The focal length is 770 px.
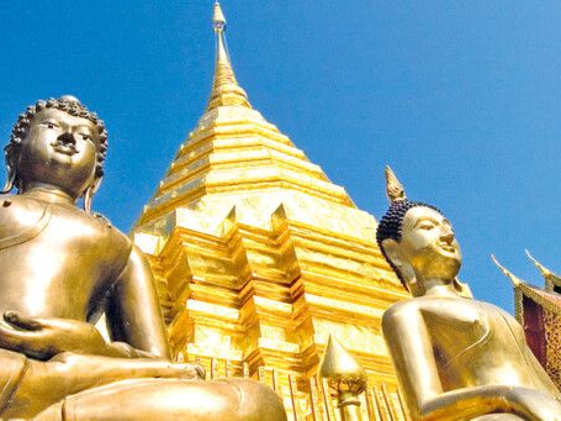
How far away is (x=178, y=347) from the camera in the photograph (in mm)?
6339

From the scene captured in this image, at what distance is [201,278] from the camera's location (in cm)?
678

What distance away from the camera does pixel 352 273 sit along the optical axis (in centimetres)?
713

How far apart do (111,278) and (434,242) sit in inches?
52.2

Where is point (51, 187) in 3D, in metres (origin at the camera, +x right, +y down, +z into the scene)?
(-0.77, -0.08, 2.53)

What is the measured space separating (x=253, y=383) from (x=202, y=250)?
5.33 metres

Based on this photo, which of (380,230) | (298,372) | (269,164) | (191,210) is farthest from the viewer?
(269,164)

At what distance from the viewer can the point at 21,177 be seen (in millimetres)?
2602

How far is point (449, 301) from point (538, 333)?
462 centimetres

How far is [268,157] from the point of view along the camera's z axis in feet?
32.4

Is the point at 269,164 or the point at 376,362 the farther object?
the point at 269,164

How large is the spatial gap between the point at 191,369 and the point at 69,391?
33 cm

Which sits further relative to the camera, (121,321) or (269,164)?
(269,164)

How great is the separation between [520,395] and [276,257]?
4.98 m

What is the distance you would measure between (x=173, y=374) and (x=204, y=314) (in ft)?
15.0

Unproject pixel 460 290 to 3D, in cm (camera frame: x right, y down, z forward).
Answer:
(71, 32, 313)

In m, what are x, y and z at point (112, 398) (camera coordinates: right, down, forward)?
(-0.35, 0.39, 1.59)

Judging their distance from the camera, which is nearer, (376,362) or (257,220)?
(376,362)

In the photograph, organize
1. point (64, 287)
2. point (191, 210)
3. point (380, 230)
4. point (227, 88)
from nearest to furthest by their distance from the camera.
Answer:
point (64, 287)
point (380, 230)
point (191, 210)
point (227, 88)

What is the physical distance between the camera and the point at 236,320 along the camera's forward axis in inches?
258

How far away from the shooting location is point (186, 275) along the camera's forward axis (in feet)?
22.4

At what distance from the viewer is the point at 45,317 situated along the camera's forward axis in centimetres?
188

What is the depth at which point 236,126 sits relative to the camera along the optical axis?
11.0 meters
